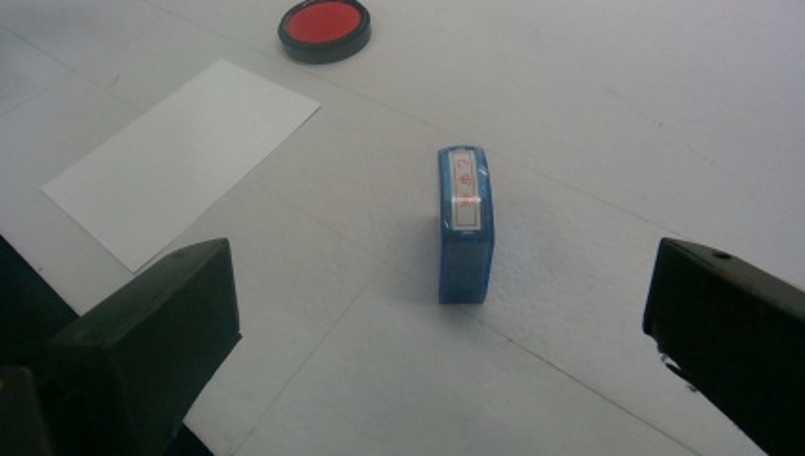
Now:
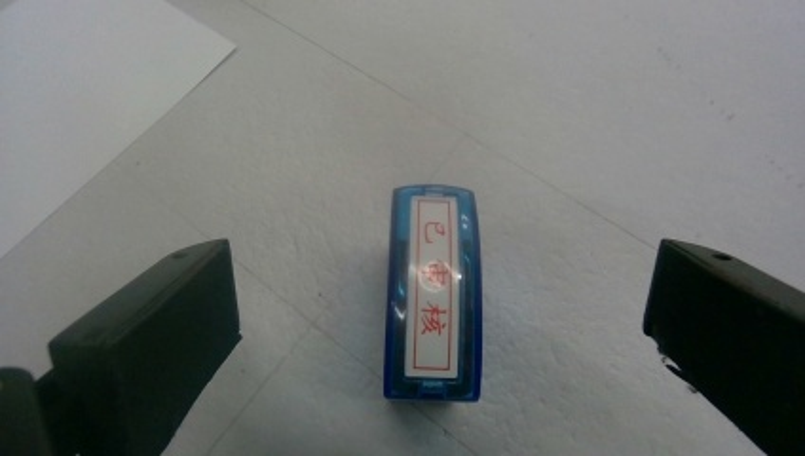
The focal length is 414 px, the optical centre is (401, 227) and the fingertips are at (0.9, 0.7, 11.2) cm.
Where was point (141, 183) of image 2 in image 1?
[264, 187]
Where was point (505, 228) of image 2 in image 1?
[510, 200]
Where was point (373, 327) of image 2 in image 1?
[425, 263]
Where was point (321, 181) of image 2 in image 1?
[384, 179]
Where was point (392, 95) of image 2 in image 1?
[426, 127]
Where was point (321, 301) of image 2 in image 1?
[390, 249]
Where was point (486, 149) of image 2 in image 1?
[493, 155]
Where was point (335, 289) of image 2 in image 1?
[398, 242]
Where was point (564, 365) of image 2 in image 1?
[558, 278]
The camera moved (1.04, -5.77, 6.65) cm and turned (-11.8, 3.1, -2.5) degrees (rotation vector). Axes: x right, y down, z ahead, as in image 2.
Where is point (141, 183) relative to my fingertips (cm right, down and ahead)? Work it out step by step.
Match in image 1: (264, 187)
Lens distortion: small
Corrected for the turn = (264, 187) rotated by (11.8, -3.1, 2.5) degrees = (236, 89)
Parallax in x = 236 - 141 = 95 px
Pixels from centre = 236 - 401 = -165 px
Depth = (focal length * move right - pixels from centre * move ahead) / parallax = (414 * 1.04 - (-165) * 6.65) / 95 = (430.56 - (-1097.25)) / 95 = 1527.81 / 95 = 16.1 cm
Right of the camera = (x - centre x) * depth / focal length = (141 - 401) * 16.1 / 414 = -10.1 cm
Down from the camera = (y - centre y) * depth / focal length = (183 - 227) * 16.1 / 414 = -1.7 cm
Offset = (right, down, depth) - fingertips = (-10.1, -1.7, 16.1) - (0.9, 0.7, 11.2) = (-11.0, -2.4, 4.9) cm
Between the fingers? no
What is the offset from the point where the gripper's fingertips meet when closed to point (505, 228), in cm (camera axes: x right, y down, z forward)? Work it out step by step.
Match in image 1: (510, 200)
Lens distortion: small
Corrected for the turn = (510, 200) rotated by (11.8, -3.1, 2.5) degrees = (493, 117)
Parallax in y = 117 - 228 = -111 px
Pixels from centre = 117 - 227 = -110 px
Depth = (focal length * move down - pixels from centre * move ahead) / parallax = (414 * (-5.77) - (-110) * 6.65) / (-111) = (-2388.78 - (-731.5)) / (-111) = -1657.28 / (-111) = 14.9 cm
Right of the camera = (x - centre x) * depth / focal length = (505 - 401) * 14.9 / 414 = 3.7 cm
Down from the camera = (y - centre y) * depth / focal length = (228 - 227) * 14.9 / 414 = 0.0 cm
Offset = (right, down, depth) - fingertips = (3.7, 0.0, 14.9) - (0.9, 0.7, 11.2) = (2.8, -0.7, 3.7) cm
Between the fingers? no
